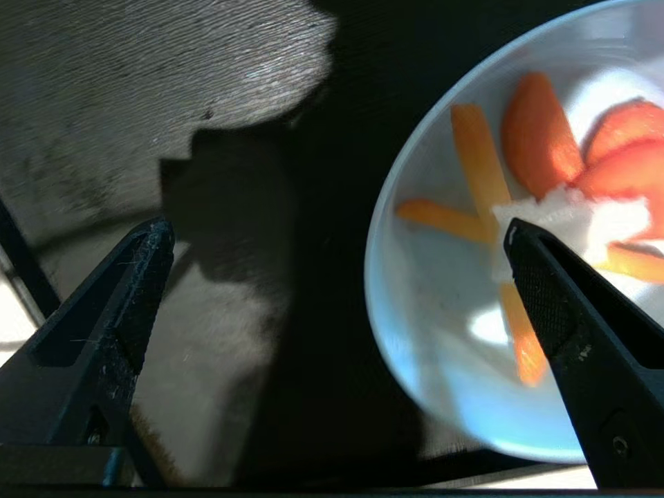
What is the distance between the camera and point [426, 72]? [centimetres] 14.5 centimetres
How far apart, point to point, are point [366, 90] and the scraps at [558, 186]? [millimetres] 65 millimetres
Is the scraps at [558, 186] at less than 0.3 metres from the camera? yes
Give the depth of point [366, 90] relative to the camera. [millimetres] 147 millimetres
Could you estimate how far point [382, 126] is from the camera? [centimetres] 15.1 centimetres
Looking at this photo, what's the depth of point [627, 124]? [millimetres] 136 millimetres
